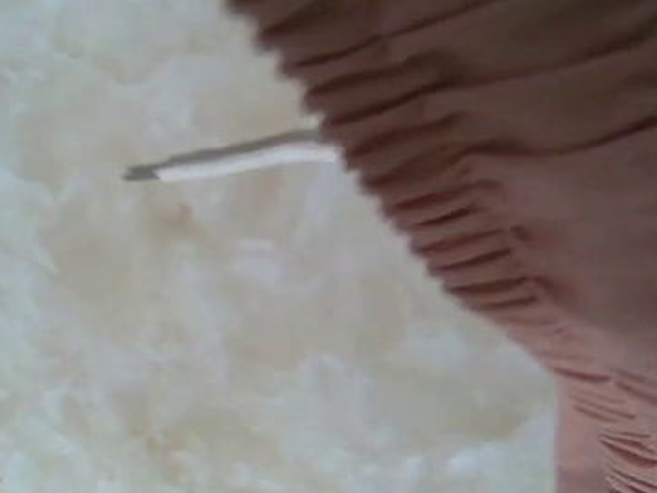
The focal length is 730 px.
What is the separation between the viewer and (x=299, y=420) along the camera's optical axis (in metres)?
0.22

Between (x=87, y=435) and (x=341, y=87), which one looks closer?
(x=341, y=87)

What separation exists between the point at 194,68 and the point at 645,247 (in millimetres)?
159

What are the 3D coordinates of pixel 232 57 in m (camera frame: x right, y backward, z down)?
(-0.027, -0.207, -0.054)

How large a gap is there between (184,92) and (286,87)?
1.59 inches

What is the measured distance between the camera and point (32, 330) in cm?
30.5

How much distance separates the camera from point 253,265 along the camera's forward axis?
218 mm

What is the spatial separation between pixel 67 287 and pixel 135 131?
0.08m

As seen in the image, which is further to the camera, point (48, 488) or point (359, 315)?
point (48, 488)

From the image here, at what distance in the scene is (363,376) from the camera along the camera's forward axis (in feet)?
0.66

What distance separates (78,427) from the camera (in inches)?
11.71

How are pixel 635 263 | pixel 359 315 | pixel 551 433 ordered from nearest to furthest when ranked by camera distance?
pixel 635 263, pixel 551 433, pixel 359 315

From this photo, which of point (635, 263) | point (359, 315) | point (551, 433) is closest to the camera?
point (635, 263)

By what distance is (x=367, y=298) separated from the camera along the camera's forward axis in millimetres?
195

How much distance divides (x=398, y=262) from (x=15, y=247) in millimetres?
187

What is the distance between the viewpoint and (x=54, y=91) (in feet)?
0.86

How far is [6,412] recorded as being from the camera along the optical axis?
0.33 meters

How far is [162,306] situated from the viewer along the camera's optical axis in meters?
0.25

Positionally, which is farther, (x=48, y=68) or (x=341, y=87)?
(x=48, y=68)

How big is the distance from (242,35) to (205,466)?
14.5 centimetres

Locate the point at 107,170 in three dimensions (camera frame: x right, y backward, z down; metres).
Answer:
(-0.077, -0.252, -0.027)

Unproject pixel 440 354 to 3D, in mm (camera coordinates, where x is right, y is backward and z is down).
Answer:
(28, -184, 27)

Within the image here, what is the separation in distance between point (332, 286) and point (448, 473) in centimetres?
5.8
